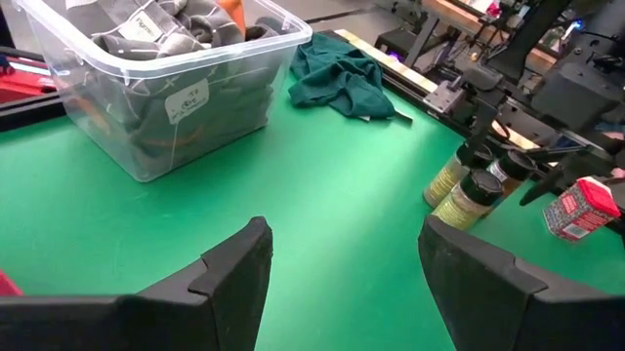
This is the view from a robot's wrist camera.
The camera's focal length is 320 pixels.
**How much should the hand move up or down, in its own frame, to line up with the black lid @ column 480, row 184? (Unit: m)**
0.071 meters down

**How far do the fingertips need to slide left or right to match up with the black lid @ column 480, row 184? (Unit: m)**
0.174 meters right

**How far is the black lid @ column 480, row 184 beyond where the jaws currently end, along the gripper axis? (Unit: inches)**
9.1 inches

